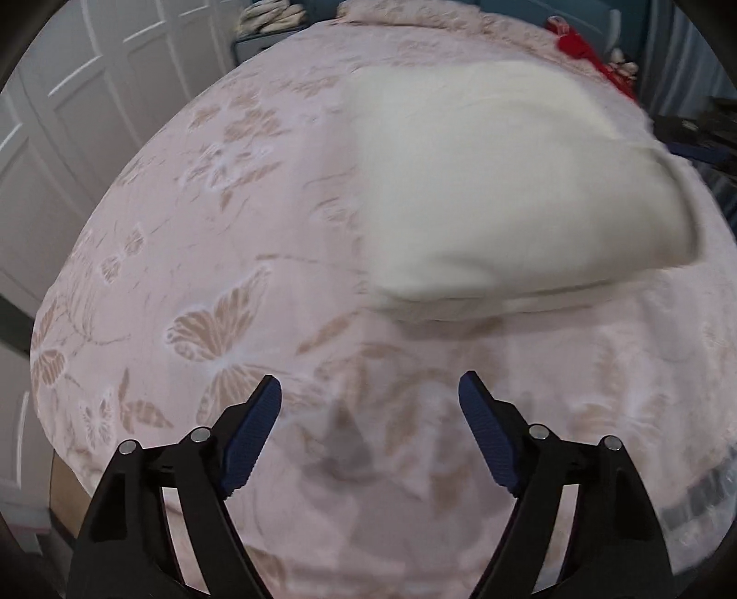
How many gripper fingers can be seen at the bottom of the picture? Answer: Two fingers
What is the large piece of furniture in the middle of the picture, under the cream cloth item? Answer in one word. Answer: Bed
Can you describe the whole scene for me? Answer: A bed with a pale pink cover, patterned with butterflies and leaves, fills most of the view, and a cream-coloured folded cloth item is on or just above it. White panelled doors are on the left, and something red is near the far right corner of the bed. The two dark fingers of a gripper reach in from the bottom.
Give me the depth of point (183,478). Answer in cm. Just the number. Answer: 4.9
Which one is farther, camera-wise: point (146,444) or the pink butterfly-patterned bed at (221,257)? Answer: pink butterfly-patterned bed at (221,257)
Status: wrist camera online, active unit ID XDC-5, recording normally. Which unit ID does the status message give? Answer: The active unit ID is XDC-5.
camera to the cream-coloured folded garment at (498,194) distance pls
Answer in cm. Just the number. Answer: 12.6
